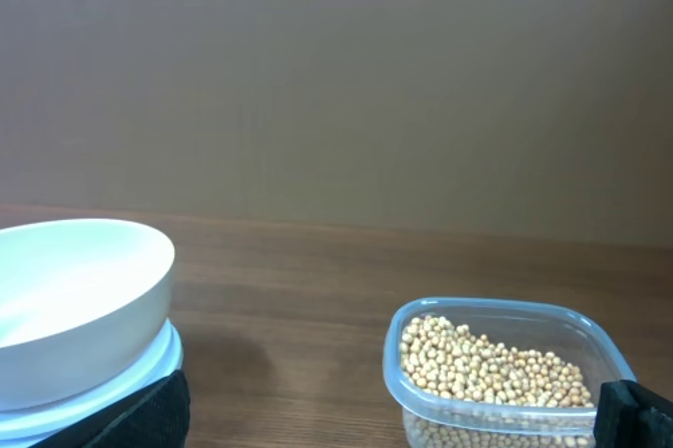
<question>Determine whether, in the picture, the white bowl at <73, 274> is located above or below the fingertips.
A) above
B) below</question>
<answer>A</answer>
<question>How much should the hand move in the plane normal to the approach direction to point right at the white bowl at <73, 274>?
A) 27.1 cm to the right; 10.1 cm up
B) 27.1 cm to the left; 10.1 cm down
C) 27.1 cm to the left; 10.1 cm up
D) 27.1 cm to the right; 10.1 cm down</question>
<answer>B</answer>
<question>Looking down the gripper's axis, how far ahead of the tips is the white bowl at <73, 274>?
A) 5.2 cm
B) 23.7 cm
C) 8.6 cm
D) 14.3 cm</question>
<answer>B</answer>
